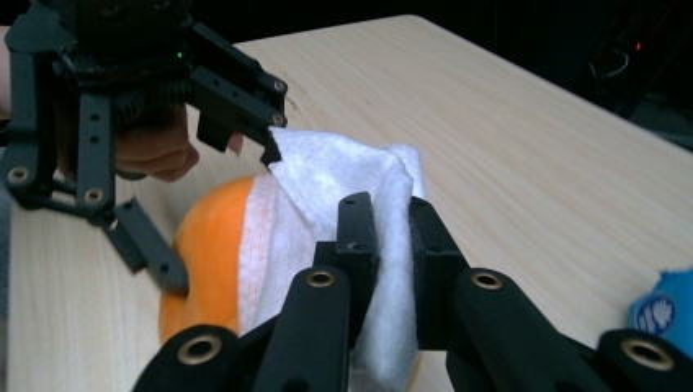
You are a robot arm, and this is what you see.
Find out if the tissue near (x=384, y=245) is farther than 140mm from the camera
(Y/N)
N
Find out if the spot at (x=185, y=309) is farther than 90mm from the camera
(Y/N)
Y
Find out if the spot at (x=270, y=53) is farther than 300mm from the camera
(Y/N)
Y
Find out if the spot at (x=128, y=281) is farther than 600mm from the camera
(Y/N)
N
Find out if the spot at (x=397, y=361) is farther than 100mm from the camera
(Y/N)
N
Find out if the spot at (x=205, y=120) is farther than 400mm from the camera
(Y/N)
N
